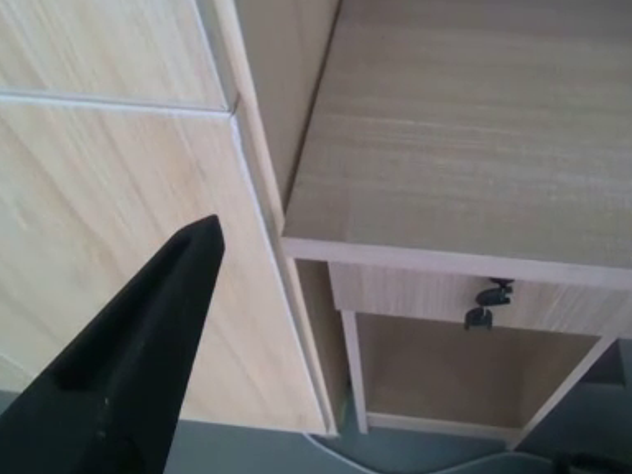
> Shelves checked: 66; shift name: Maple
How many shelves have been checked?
66 shelves have been checked.
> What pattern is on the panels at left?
Streaky wood grain
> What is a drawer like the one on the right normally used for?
It is normally used for storing small items.
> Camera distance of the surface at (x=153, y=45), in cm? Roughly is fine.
~30 centimeters.
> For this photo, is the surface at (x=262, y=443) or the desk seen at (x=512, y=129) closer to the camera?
The desk seen at (x=512, y=129).
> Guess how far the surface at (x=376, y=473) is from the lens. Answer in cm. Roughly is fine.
~96 centimeters.
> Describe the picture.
A dark gripper finger points up in front of pale wooden furniture, with a drawer and an open compartment on the right.
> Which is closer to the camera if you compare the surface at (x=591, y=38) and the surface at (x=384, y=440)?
The surface at (x=591, y=38).
